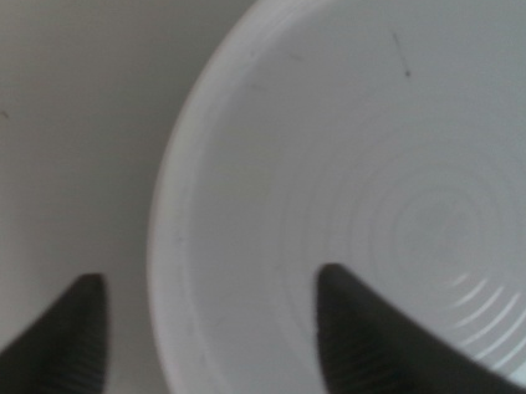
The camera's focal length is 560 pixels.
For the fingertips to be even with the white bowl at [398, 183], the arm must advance 59 mm.
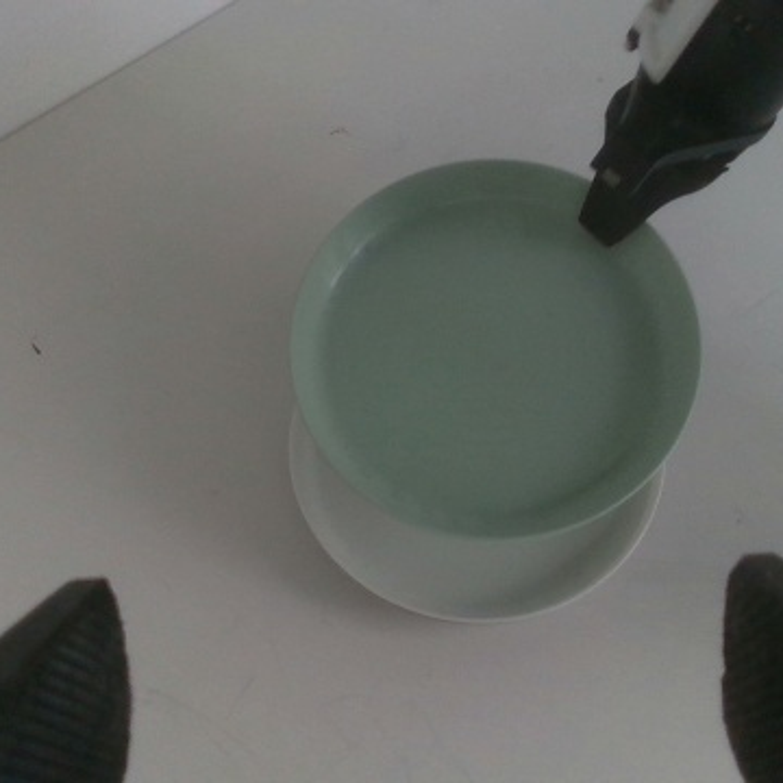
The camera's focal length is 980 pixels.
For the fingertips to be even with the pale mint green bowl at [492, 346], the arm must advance 334 mm.
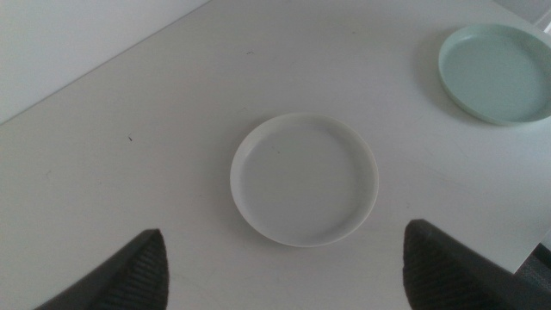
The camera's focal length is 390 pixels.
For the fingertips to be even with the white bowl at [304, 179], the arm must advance 371 mm.
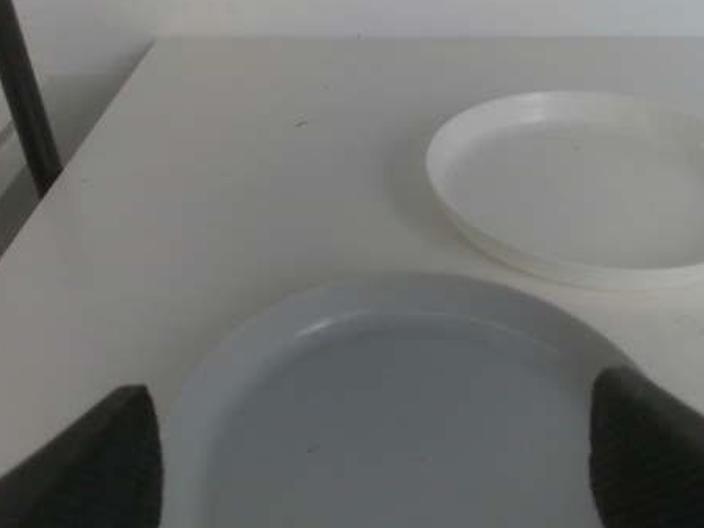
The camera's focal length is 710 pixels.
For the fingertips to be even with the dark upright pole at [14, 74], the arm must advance 314 mm.
